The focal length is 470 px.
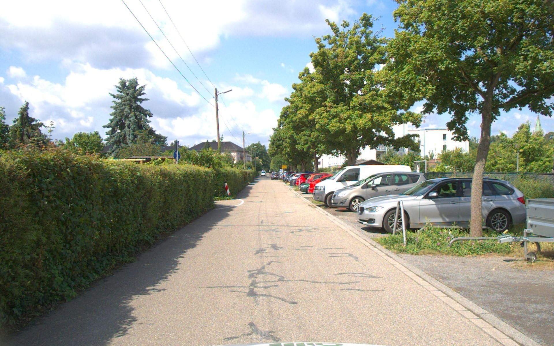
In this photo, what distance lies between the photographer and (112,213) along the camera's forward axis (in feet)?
23.8

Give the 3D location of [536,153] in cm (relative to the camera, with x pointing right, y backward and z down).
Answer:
(1559, -2848, -97)

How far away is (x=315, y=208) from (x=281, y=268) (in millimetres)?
13600

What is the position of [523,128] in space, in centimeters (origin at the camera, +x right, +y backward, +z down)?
(1573, -3026, -260)

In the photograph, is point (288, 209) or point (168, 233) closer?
point (168, 233)

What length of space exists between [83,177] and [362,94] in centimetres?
1952

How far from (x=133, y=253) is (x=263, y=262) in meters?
2.49

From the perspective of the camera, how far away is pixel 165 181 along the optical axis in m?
11.0

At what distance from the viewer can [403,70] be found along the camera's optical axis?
997cm

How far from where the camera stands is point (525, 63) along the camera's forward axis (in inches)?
327

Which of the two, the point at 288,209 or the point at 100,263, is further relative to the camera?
the point at 288,209

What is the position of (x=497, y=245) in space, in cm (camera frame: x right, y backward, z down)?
(424, -916, 142)

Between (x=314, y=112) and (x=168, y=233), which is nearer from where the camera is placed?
(x=168, y=233)

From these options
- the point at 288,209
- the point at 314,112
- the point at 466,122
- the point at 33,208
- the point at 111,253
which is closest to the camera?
the point at 33,208

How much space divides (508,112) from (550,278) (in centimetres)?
638

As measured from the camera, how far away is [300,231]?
12.6 metres

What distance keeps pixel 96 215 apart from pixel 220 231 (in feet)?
19.3

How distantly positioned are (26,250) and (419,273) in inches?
216

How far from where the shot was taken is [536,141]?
2791cm

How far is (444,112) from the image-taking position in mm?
13137

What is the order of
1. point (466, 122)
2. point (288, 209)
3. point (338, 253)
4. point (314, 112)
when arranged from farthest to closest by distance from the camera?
point (314, 112) → point (288, 209) → point (466, 122) → point (338, 253)

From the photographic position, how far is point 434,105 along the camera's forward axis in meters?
12.4

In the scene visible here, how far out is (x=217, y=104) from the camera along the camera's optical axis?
34884 millimetres
